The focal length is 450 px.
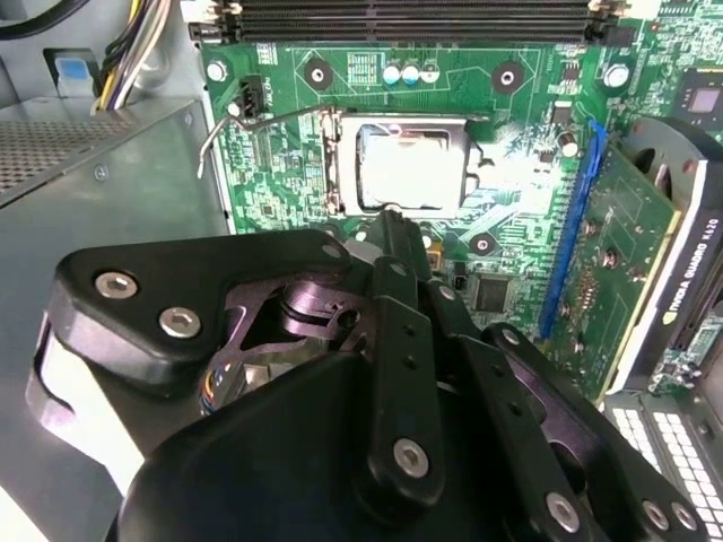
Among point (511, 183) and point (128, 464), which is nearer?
point (128, 464)

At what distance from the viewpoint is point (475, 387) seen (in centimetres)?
8.9

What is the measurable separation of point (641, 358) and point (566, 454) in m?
0.068

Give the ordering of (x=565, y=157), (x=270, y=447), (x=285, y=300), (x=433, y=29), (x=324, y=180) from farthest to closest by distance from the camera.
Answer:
1. (x=324, y=180)
2. (x=565, y=157)
3. (x=433, y=29)
4. (x=285, y=300)
5. (x=270, y=447)

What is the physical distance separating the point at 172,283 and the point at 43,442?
0.094 metres

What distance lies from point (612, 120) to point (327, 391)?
0.529ft

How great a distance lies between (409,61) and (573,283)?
114mm

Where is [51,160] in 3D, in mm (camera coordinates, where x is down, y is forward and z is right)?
(-34, 141, -99)

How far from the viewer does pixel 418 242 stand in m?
0.152

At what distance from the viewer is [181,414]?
69 mm

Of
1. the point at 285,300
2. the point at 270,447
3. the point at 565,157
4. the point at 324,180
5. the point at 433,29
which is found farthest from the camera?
the point at 324,180

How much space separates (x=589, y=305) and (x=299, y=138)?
0.139 m

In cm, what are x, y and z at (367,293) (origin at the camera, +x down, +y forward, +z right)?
(0.6, 11.5, 0.2)

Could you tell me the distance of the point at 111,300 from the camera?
69 mm

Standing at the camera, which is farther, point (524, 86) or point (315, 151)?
point (315, 151)

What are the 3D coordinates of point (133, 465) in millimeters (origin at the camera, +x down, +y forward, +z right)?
(28, 62, -32)

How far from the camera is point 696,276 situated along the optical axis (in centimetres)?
12.8

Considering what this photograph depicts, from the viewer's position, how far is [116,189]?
0.508 feet

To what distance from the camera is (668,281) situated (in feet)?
0.425

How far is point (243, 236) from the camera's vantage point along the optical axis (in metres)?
0.101

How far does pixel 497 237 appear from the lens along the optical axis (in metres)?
0.210

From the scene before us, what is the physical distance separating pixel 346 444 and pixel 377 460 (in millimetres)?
10

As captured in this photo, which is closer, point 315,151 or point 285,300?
point 285,300
